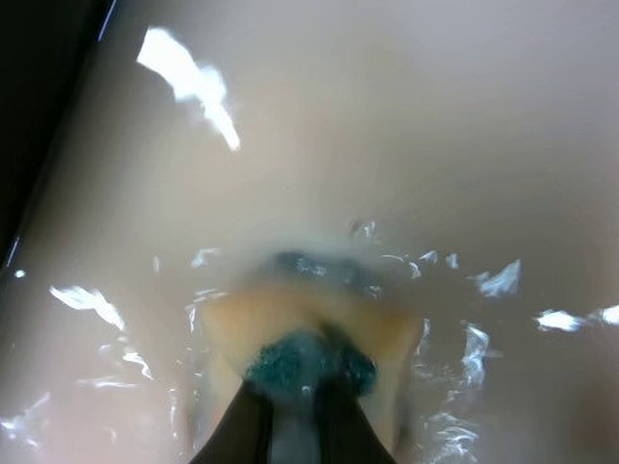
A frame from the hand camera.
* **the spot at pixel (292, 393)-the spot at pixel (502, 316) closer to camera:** spot at pixel (292, 393)
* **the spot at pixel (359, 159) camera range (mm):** 91
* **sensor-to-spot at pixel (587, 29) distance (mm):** 85
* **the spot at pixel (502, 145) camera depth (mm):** 91
